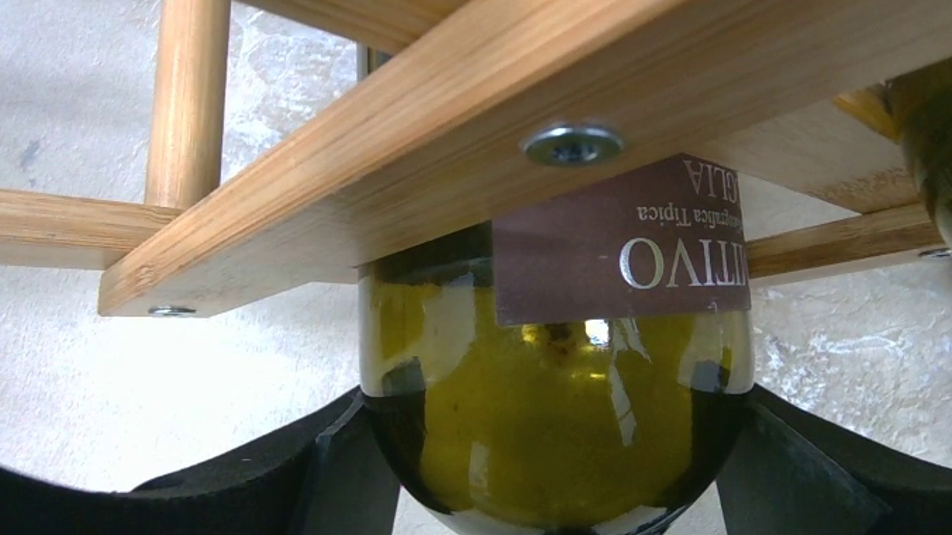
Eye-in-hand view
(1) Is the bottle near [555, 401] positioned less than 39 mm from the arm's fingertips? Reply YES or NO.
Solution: NO
